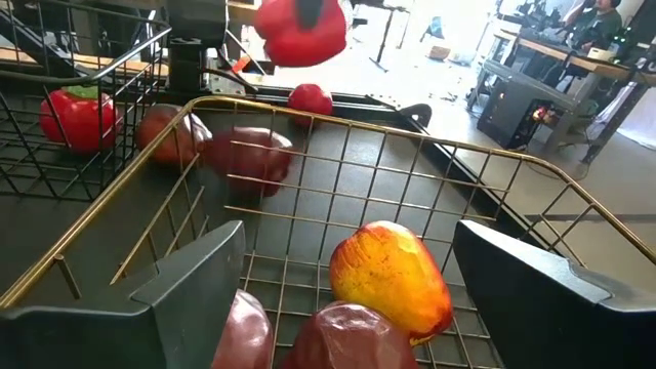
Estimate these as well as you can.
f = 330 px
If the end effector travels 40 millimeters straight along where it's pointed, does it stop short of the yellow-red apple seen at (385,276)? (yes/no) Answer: Yes
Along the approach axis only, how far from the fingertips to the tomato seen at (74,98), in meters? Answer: Something like 0.27 meters.
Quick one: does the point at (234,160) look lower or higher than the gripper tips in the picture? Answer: In the picture, the point at (234,160) appears higher than the gripper tips.
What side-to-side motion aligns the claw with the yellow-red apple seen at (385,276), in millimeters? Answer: From here, 26 millimeters right.
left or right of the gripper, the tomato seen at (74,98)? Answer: Left, as far as I can tell.
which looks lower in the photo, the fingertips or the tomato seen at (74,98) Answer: The fingertips are lower in the photo.
